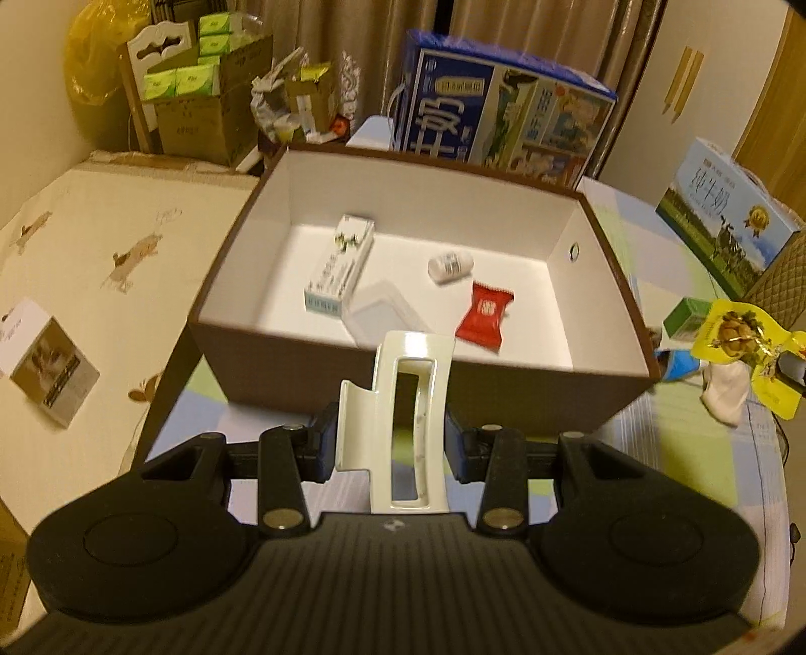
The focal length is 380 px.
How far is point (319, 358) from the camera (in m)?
0.226
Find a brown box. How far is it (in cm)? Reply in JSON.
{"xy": [575, 357], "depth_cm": 36.8}
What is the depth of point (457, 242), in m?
0.453
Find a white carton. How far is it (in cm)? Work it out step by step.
Position in the image: (334, 278)
Opposite edges: (321, 257), (359, 274)
Apparent size = √((359 − 321)² + (274 − 257)²) = 42 px
Actual size ≈ 4.3 cm
Depth = focal length × actual size / apparent size = 380 × 4.3 / 42 = 38.9 cm
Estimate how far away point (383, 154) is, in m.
0.365
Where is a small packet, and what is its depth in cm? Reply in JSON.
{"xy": [479, 326], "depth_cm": 36.7}
